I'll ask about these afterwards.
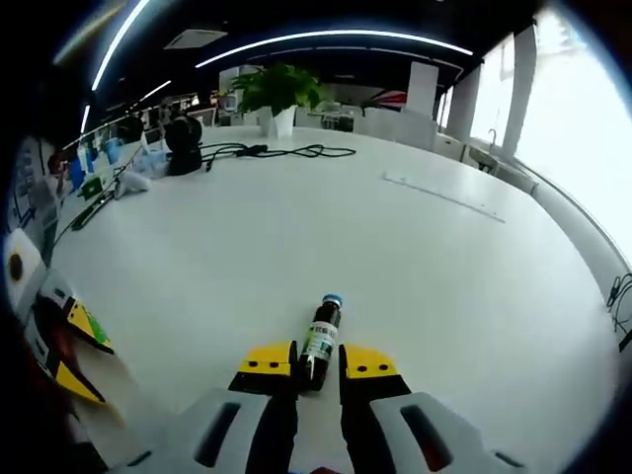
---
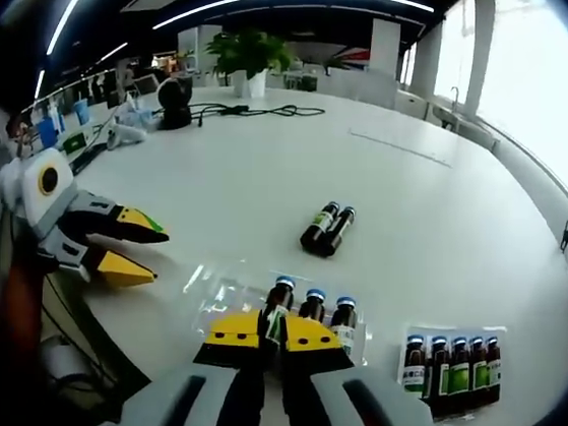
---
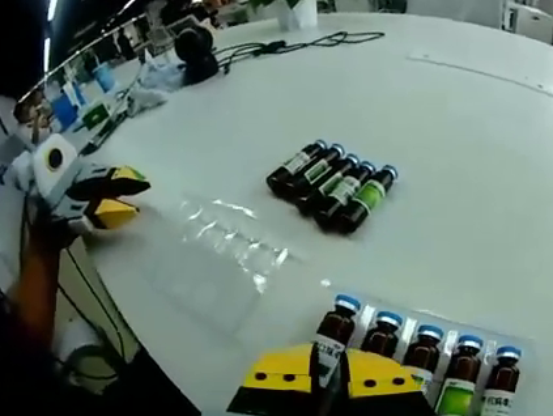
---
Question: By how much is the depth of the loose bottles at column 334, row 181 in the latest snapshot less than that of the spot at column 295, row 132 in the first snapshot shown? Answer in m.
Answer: 0.594m.

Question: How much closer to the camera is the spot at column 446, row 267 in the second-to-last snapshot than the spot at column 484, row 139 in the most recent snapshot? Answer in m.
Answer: 0.038m.

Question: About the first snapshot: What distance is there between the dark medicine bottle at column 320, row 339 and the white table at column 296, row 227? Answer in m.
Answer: 0.154m.

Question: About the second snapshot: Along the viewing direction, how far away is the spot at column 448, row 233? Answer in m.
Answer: 0.231m.

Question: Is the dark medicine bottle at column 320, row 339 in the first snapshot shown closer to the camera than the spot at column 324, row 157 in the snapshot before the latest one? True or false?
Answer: True.

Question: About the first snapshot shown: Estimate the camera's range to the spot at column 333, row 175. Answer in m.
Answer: 0.391m.

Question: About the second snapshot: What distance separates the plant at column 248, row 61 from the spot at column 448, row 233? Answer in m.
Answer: 0.829m.

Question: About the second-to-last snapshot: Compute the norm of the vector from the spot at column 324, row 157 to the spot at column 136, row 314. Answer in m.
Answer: 0.362m.

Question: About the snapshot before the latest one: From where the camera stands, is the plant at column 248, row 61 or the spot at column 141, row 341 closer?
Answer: The spot at column 141, row 341.

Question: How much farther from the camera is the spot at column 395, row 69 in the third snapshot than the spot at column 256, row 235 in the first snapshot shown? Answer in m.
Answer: 0.166m.

